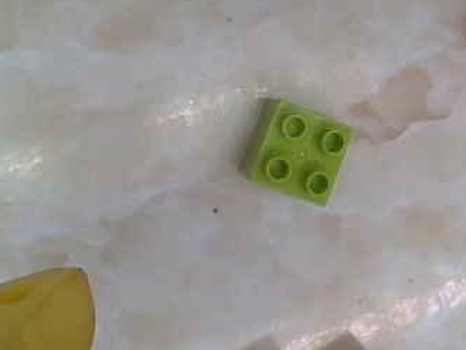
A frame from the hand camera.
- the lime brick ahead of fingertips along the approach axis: 106 mm
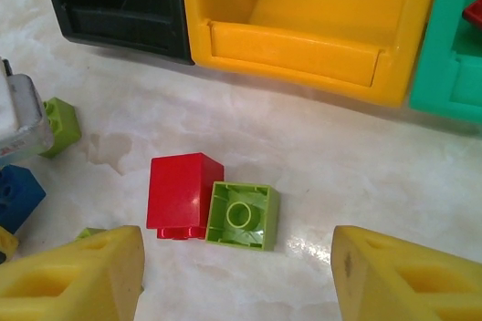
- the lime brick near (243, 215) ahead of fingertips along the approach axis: 78 mm
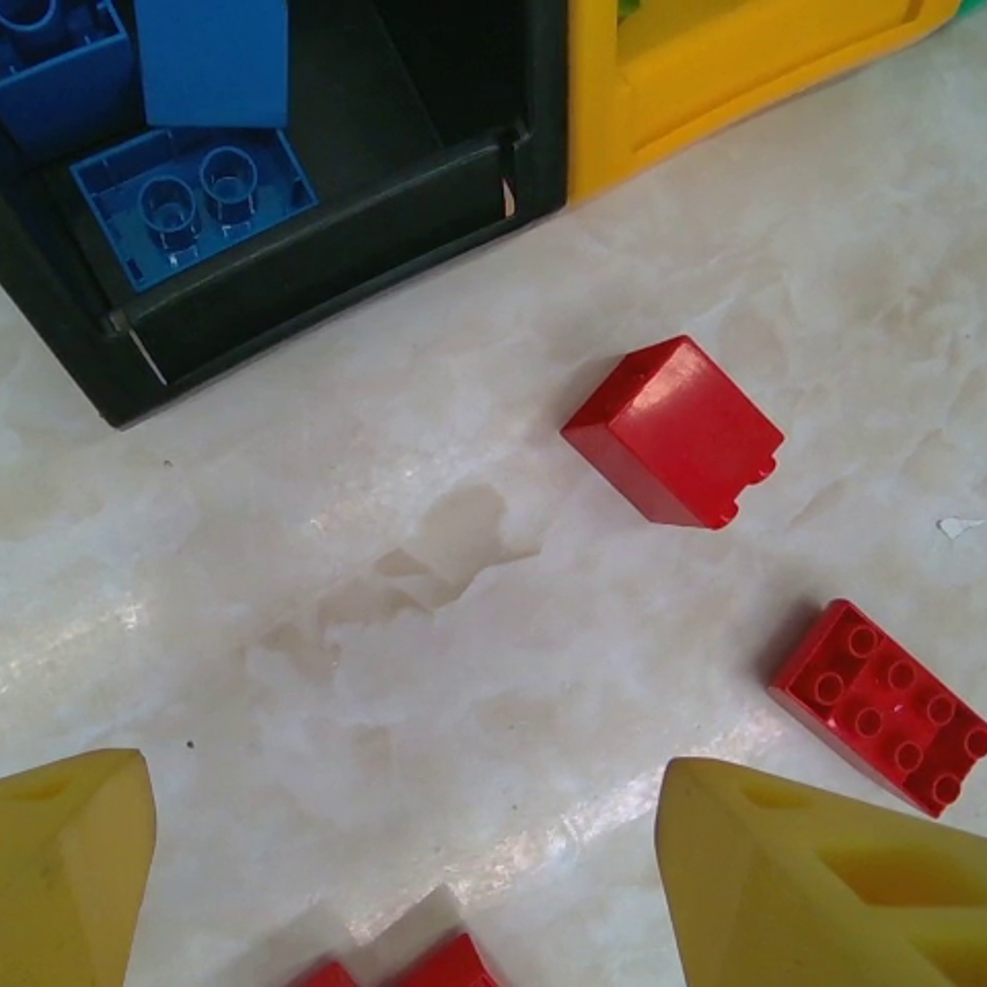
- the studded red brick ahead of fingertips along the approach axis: 109 mm
